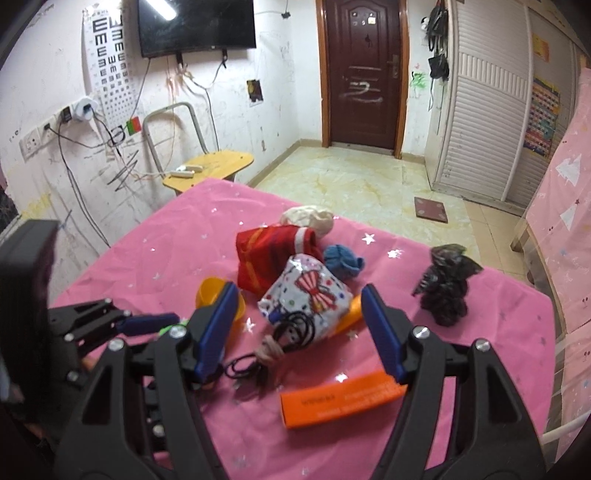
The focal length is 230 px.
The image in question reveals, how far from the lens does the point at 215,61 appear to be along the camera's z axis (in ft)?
3.42

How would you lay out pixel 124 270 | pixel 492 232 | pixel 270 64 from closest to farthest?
pixel 124 270, pixel 492 232, pixel 270 64

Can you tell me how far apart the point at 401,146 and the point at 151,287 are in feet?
8.26

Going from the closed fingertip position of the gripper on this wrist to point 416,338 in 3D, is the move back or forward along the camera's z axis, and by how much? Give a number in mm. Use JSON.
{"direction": "back", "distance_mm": 60}

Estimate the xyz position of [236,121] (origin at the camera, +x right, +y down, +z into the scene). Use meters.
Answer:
(-0.449, -0.796, 1.442)

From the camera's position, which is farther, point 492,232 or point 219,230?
point 492,232

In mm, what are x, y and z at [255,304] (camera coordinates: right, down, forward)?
(-39, 64, 194)

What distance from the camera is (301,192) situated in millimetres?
1779

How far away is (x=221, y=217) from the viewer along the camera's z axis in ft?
0.96

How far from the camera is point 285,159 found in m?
2.29

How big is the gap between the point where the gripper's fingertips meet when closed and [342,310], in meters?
0.04

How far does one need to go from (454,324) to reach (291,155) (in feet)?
7.83

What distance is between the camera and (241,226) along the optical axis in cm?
27.7

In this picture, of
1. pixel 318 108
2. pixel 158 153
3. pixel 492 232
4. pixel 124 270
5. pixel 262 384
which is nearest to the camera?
pixel 262 384

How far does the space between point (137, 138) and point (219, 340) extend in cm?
110.7

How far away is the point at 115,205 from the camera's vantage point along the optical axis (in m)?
0.76

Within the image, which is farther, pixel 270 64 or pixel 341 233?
pixel 270 64

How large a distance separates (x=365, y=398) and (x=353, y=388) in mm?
11

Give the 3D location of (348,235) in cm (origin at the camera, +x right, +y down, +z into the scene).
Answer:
(5.5, 0.2, 25.3)

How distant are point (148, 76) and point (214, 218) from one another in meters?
1.01

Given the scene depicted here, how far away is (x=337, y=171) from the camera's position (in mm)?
2024

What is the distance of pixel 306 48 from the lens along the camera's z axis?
1.78m

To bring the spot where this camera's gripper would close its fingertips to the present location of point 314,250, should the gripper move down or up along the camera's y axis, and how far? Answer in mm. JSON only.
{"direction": "up", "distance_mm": 22}

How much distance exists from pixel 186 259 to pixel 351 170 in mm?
1978

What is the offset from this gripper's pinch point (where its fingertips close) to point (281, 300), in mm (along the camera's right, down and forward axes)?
(-14, 11, 27)

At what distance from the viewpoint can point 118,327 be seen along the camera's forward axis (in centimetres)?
12.5

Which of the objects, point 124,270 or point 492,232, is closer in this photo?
point 124,270
